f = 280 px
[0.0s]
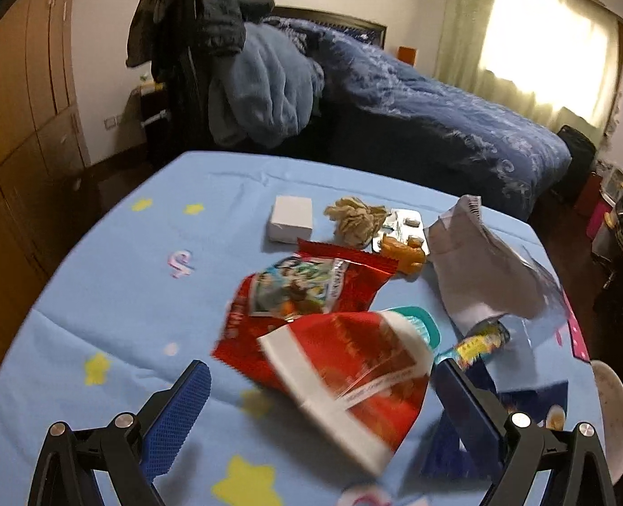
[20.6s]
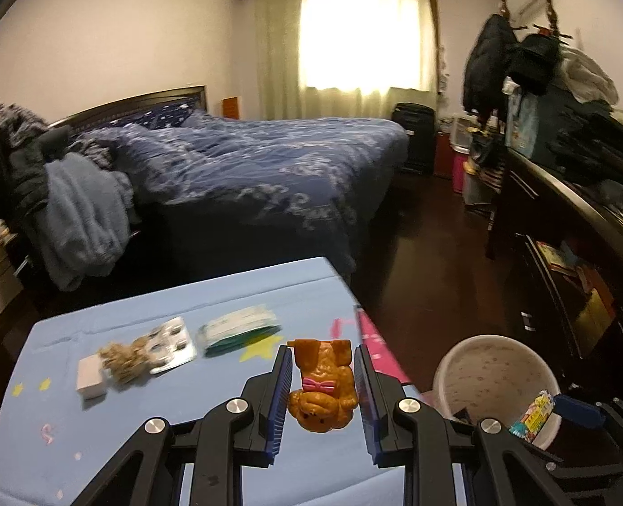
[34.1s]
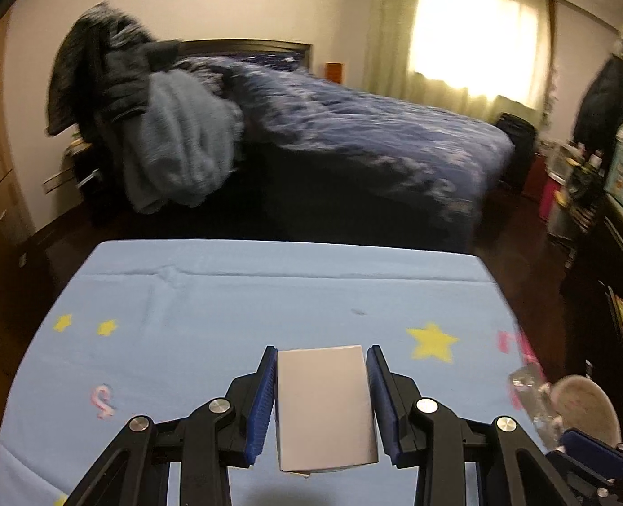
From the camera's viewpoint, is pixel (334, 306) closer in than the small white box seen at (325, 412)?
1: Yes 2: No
2

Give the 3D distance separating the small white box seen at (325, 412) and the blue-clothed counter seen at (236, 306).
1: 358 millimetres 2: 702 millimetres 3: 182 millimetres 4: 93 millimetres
3

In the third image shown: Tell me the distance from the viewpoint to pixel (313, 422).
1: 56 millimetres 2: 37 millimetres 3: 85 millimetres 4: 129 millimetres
3

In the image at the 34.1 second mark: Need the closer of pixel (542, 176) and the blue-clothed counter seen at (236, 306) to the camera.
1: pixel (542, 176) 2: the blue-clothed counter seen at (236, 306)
2

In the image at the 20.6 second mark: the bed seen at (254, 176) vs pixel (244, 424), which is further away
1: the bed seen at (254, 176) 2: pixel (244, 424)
1

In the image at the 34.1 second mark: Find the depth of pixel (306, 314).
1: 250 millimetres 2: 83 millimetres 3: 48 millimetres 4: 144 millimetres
1

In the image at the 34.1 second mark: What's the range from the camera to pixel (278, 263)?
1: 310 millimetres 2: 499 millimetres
1

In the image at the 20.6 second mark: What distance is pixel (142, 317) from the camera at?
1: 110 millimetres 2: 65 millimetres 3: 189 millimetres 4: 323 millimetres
4

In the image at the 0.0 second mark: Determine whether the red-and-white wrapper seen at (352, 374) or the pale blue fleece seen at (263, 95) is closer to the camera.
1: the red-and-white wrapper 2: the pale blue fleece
1

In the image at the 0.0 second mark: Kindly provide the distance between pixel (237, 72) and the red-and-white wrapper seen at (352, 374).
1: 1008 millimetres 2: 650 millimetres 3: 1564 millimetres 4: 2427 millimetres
2

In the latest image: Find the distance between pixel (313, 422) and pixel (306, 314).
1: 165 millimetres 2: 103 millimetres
1

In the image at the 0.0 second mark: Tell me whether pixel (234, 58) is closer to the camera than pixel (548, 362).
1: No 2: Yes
1

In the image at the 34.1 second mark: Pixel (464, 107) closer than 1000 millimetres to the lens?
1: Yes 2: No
2

